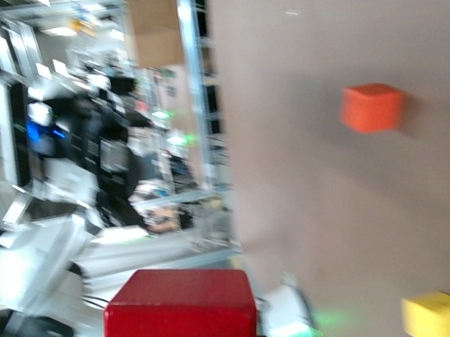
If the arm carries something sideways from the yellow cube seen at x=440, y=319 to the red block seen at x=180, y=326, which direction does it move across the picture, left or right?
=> Left
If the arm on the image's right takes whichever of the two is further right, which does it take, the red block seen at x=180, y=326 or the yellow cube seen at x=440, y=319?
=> The yellow cube
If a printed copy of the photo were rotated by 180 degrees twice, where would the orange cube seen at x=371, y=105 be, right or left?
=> Right
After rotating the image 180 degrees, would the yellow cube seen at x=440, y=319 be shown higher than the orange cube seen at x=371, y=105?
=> Yes
